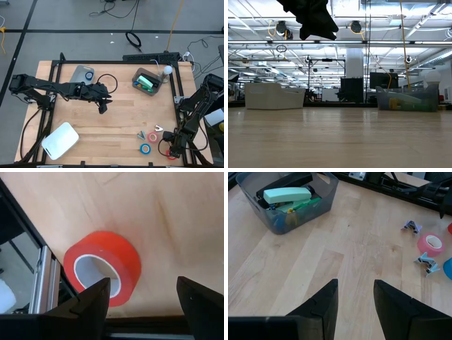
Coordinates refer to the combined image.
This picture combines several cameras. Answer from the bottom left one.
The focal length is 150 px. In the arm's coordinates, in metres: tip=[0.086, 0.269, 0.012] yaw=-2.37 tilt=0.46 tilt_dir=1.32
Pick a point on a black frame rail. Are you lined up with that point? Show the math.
Black frame rail: pixel (18, 209)
Spot straight below the gripper: (149, 270)
Offset right in the image ≈ -0.128 m
Offset up in the image ≈ 0.036 m
Image right, in the arm's axes = (cos(yaw), sin(yaw)) = (cos(-2.37), sin(-2.37)) = (-0.717, -0.697)
Image up, in the arm's axes = (-sin(yaw), cos(yaw)) = (0.697, -0.717)
Move = offset right · image right + offset up · image up = -0.128 · (-0.717, -0.697) + 0.036 · (0.697, -0.717) = (0.117, 0.063) m
Goal = tip + move = (0.086, 0.269) + (0.117, 0.063) = (0.203, 0.332) m
Length of the move = √(0.117² + 0.063²) = 0.133 m
Lined up (within 0.02 m)? 0.133 ≥ 0.02, so no
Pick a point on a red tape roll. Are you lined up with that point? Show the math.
Red tape roll: pixel (102, 267)
Spot straight below the gripper: (149, 270)
Offset right in the image ≈ -0.042 m
Offset up in the image ≈ -0.007 m
Image right, in the arm's axes = (cos(yaw), sin(yaw)) = (cos(-2.37), sin(-2.37)) = (-0.717, -0.697)
Image up, in the arm's axes = (-sin(yaw), cos(yaw)) = (0.697, -0.717)
Move = offset right · image right + offset up · image up = -0.042 · (-0.717, -0.697) + (-0.007) · (0.697, -0.717) = (0.025, 0.034) m
Goal = tip + move = (0.086, 0.269) + (0.025, 0.034) = (0.111, 0.303) m
Length of the move = √(0.025² + 0.034²) = 0.042 m
Lined up (within 0.02 m)? 0.042 ≥ 0.02, so no
